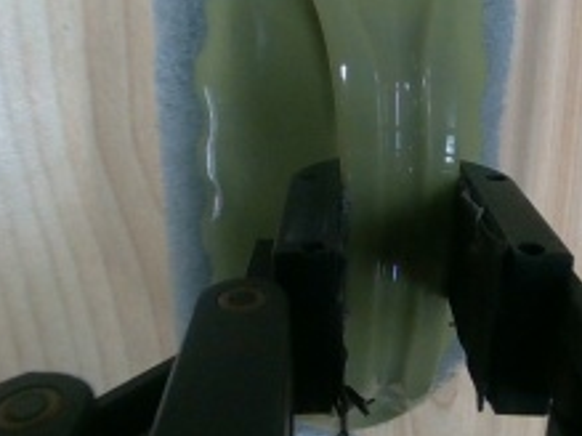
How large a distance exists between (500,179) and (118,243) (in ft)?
0.353

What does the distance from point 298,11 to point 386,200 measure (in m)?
0.035

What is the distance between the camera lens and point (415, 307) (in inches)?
4.05

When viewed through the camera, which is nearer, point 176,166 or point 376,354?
point 376,354

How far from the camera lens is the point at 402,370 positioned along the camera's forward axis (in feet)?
0.352

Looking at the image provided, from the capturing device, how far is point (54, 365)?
0.554ft

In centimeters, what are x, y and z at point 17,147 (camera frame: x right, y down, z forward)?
(-6.7, -1.8, 14.7)

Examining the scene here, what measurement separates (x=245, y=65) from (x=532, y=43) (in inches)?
4.86

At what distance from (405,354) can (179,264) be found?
0.071 meters

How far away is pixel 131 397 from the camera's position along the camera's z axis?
6.8cm

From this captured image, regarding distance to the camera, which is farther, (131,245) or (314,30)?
(131,245)

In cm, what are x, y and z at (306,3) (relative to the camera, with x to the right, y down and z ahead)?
(0.3, -3.6, 9.5)

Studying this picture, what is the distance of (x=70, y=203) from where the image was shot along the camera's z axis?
15.5 cm

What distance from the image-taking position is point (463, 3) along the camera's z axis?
9.7 cm

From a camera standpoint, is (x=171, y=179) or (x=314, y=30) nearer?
(x=314, y=30)

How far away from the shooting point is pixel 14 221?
0.152 meters

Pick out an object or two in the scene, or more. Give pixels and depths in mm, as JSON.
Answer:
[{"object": "pale green scrubber", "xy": [362, 27], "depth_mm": 90}]

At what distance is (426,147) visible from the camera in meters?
0.094
